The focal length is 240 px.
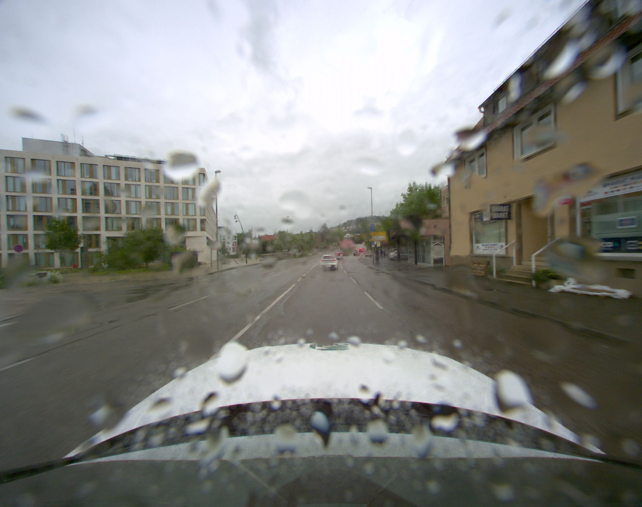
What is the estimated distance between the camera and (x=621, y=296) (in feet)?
21.2

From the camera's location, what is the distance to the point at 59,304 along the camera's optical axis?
9.03m

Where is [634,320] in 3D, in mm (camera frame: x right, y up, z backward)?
(5942, -1306, -4617)

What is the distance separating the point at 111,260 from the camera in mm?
31632

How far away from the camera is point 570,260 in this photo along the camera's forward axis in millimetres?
8082

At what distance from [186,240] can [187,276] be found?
34.9m

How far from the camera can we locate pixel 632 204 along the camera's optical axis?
6.82m

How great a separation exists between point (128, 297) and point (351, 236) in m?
25.4

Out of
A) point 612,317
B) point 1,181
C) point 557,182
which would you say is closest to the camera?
point 612,317

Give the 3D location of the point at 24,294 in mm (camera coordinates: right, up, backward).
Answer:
(-23236, -3246, -18561)

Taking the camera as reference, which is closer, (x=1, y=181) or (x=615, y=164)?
(x=615, y=164)

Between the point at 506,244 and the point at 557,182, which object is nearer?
the point at 557,182

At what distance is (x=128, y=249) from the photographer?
96.3 ft

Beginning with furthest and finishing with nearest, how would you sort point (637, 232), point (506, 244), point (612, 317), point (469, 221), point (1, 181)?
point (1, 181) > point (469, 221) > point (506, 244) > point (637, 232) > point (612, 317)

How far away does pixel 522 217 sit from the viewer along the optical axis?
33.1ft

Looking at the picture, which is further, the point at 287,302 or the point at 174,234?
the point at 174,234

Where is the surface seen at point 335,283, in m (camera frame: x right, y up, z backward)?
(0.48, -1.58, -12.09)

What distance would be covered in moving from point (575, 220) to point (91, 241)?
6421 cm

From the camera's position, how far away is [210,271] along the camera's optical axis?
23649 millimetres

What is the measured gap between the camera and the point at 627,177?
259 inches

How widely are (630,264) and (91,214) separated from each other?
6524 cm

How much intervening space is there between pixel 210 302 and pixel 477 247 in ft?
44.4

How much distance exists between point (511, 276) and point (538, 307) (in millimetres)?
4431
